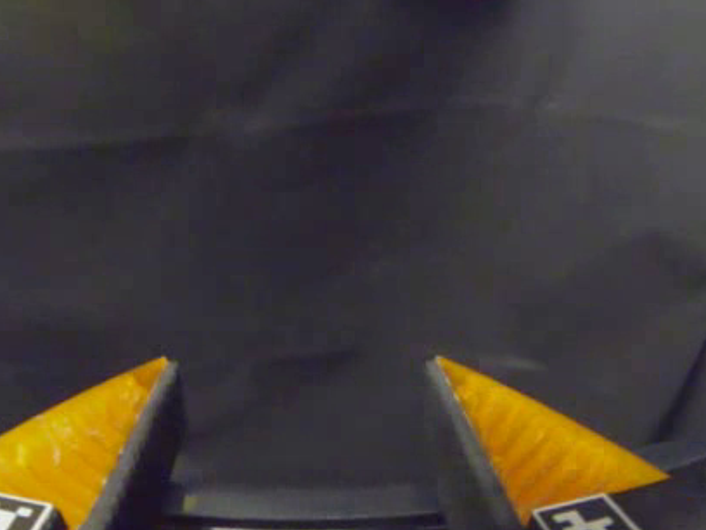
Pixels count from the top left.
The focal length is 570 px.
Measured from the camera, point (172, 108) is forty-five centimetres away.
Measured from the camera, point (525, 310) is sixty-seven centimetres away.
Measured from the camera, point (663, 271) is fifty-five centimetres away.
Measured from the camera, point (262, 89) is forty-six centimetres away.
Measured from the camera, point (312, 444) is seventy-eight centimetres away.
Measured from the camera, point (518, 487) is ten centimetres away.
